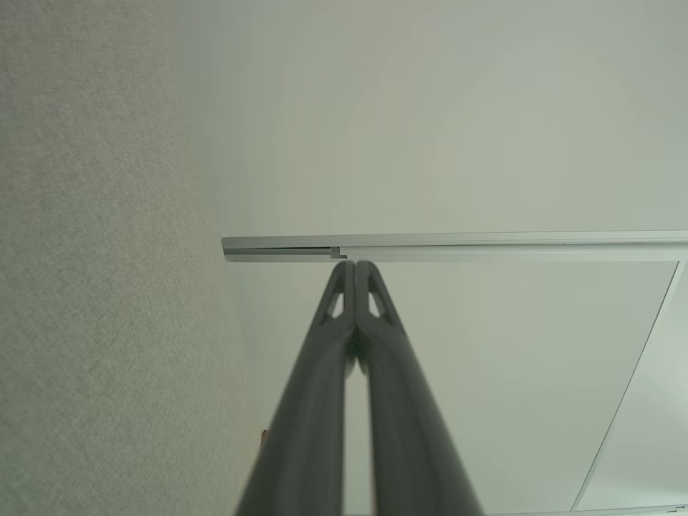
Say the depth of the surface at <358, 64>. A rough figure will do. about 0.59 metres
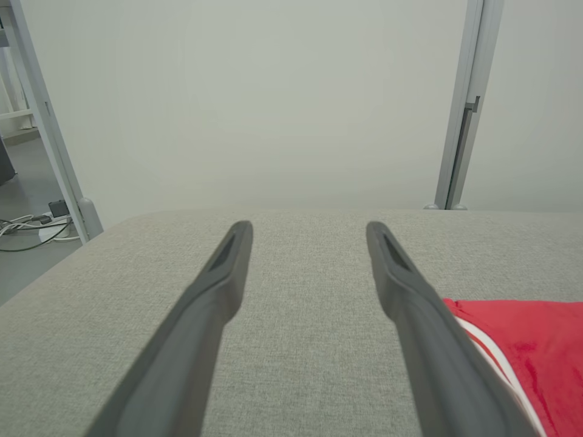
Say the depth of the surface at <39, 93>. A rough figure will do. about 0.81 metres
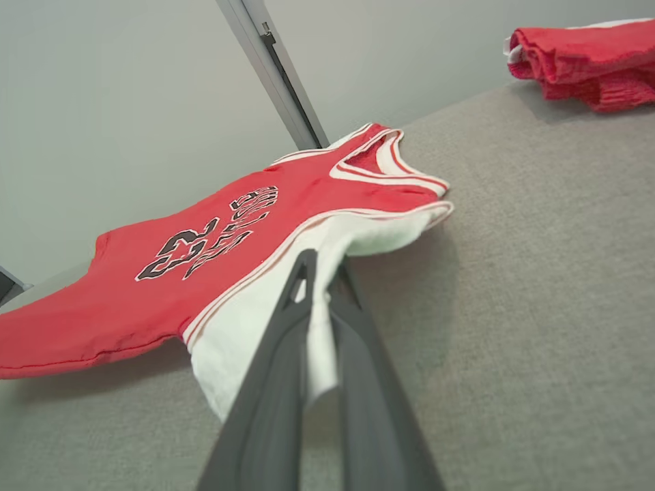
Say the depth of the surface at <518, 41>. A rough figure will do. about 0.28 metres
